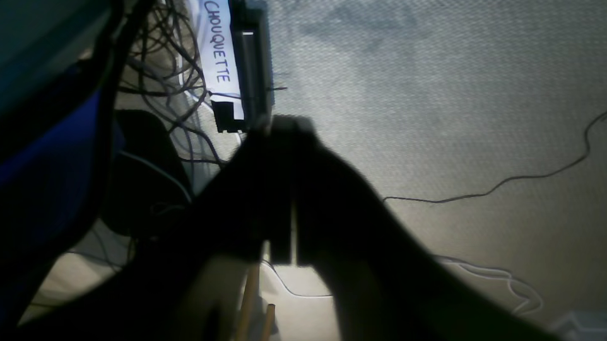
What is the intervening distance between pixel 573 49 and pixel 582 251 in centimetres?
62.8

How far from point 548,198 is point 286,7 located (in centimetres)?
71.2

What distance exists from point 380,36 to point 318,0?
11.6 cm

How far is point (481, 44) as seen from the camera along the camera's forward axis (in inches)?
22.26

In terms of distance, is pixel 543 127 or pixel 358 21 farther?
pixel 543 127

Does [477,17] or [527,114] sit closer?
[477,17]

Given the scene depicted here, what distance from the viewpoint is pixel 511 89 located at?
0.621 metres

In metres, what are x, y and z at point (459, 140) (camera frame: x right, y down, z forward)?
(0.306, -0.059, 0.699)

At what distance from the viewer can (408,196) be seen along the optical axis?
0.810 meters

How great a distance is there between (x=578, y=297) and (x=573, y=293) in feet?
0.133

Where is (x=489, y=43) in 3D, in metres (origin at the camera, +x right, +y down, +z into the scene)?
(0.298, -0.204, 0.565)

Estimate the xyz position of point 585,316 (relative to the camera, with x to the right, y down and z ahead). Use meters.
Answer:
(0.916, 0.475, 1.173)

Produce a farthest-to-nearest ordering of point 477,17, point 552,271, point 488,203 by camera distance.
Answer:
1. point 552,271
2. point 488,203
3. point 477,17

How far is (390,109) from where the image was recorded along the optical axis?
650mm

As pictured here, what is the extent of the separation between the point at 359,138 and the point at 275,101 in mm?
186

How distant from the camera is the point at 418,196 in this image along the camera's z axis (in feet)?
2.655

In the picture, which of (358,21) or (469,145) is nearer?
(358,21)

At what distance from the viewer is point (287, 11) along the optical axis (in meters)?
0.528

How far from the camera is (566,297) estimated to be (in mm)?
1112

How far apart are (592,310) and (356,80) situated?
46.91 inches

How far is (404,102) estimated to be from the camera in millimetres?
639

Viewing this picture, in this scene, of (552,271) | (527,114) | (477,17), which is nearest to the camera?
(477,17)

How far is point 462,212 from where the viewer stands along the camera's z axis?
840 mm
